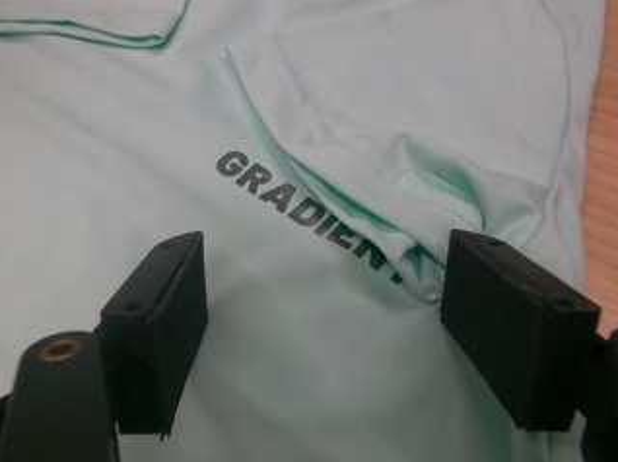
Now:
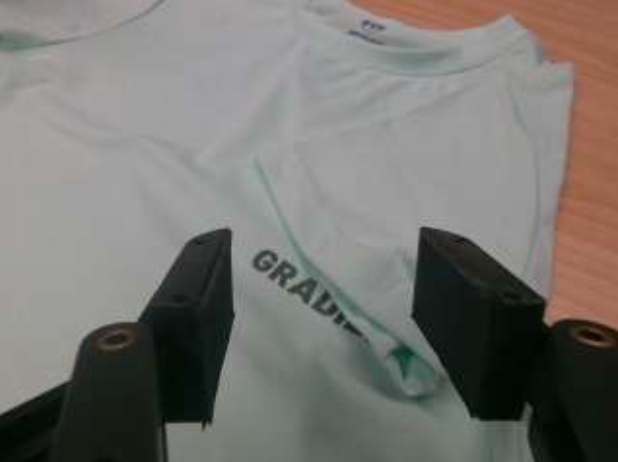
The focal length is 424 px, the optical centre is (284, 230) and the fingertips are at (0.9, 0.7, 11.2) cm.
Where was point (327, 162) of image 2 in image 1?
[311, 54]
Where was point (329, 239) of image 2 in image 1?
[313, 137]
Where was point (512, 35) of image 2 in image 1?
out of view
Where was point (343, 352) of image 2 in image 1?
[330, 266]
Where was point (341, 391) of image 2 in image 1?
[330, 309]
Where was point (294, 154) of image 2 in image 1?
[272, 45]
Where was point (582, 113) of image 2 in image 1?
[616, 6]
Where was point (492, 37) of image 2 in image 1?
out of view
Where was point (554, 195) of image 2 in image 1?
[588, 91]
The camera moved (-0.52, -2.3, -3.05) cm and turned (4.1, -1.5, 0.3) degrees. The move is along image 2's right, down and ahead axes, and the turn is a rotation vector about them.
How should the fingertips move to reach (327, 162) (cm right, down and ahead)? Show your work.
Match in image 1: (311, 54)
Lens distortion: small
Without the rotation = (311, 54) rotated by (-4.1, 1.5, -0.3) degrees = (320, 88)
Shift in y = 88 - 162 = -74 px
Pixels from centre = 88 - 230 = -142 px
Depth = (focal length × move down - pixels from centre × move ahead) / shift = (424 × (-2.3) - (-142) × (-3.05)) / (-74) = (-975.2 - 433.1) / (-74) = -1408.3 / (-74) = 19.0 cm
Right of the camera = (x - centre x) × depth / focal length = (327 - 284) × 19.0 / 424 = 1.9 cm
Down from the camera = (y - centre y) × depth / focal length = (162 - 230) × 19.0 / 424 = -3.0 cm
Offset = (right, down, depth) - fingertips = (1.9, -3.0, 19.0) - (0.9, 0.7, 11.2) = (1.0, -3.7, 7.8) cm
Is that point where the fingertips would close? no
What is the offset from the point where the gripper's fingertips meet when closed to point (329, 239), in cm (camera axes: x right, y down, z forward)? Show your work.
Match in image 1: (313, 137)
Lens distortion: small
Without the rotation = (313, 137) rotated by (-4.1, 1.5, -0.3) degrees = (323, 168)
Shift in y = 168 - 239 = -71 px
Pixels from centre = 168 - 230 = -62 px
Depth = (focal length × move down - pixels from centre × move ahead) / shift = (424 × (-2.3) - (-62) × (-3.05)) / (-71) = (-975.2 - 189.1) / (-71) = -1164.3 / (-71) = 16.4 cm
Right of the camera = (x - centre x) × depth / focal length = (329 - 284) × 16.4 / 424 = 1.7 cm
Down from the camera = (y - centre y) × depth / focal length = (239 - 230) × 16.4 / 424 = 0.3 cm
Offset = (right, down, depth) - fingertips = (1.7, 0.3, 16.4) - (0.9, 0.7, 11.2) = (0.8, -0.4, 5.2) cm
Is that point where the fingertips would close? no
